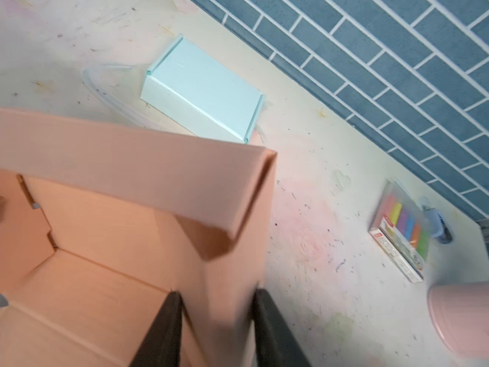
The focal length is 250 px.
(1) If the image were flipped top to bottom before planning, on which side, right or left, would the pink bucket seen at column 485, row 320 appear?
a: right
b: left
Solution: a
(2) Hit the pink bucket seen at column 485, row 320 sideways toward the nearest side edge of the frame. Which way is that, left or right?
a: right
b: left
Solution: a
